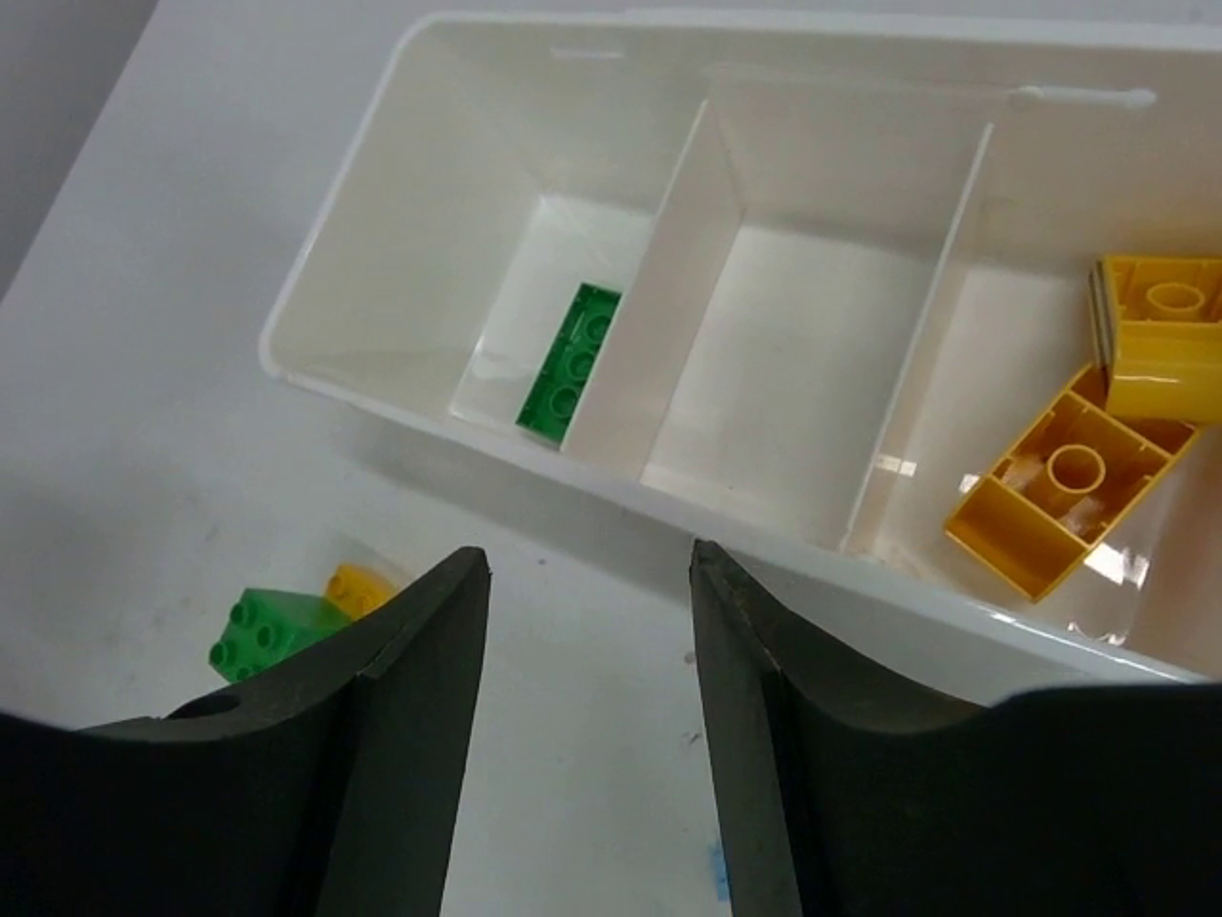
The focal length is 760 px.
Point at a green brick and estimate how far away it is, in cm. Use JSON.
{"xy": [558, 390], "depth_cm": 29.4}
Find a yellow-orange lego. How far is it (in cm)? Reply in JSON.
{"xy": [1079, 469], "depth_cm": 19.4}
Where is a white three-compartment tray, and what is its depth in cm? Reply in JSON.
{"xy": [850, 218], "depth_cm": 27.1}
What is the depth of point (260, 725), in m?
0.066
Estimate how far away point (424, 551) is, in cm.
31.9
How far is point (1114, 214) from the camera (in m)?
0.215
